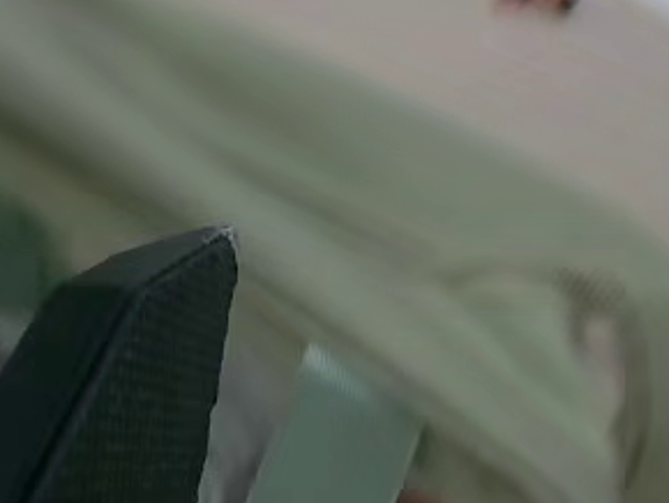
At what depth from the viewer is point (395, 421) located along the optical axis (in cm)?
14.5

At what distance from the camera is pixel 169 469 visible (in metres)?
0.087

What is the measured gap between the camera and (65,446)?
67 mm

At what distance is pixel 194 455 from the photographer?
0.313 ft

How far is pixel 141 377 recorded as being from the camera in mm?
80

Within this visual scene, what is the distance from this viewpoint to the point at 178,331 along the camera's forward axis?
9.0 centimetres
